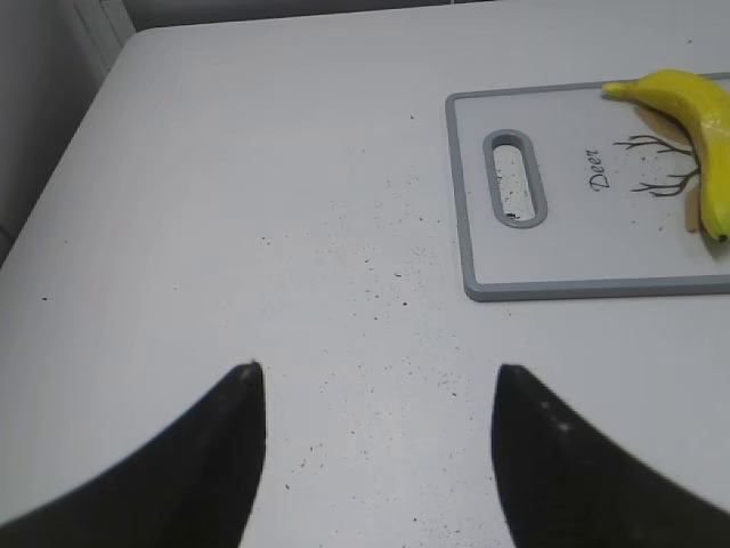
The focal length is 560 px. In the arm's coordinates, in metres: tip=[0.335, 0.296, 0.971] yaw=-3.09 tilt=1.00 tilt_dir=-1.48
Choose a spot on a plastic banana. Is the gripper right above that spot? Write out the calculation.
Plastic banana: at (686, 96)
Going straight down, the gripper lands: below the image
Error right in the image ~ 0.235 m
Error up in the image ~ 0.325 m
Image right, in the arm's axes = (cos(yaw), sin(yaw)) = (cos(-3.09), sin(-3.09)) = (-0.999, -0.052)
Image up, in the arm's axes = (-sin(yaw), cos(yaw)) = (0.052, -0.999)
Move = error right * image right + error up * image up = 0.235 * (-0.999, -0.052) + 0.325 * (0.052, -0.999) = (-0.218, -0.337) m
New position = tip + move = (0.335, 0.296) + (-0.218, -0.337) = (0.117, -0.041) m
Length of the move = sqrt((-0.218)**2 + (-0.337)**2) = 0.401 m
Lined up (within 0.02 m)? 0.401 >= 0.02, so no
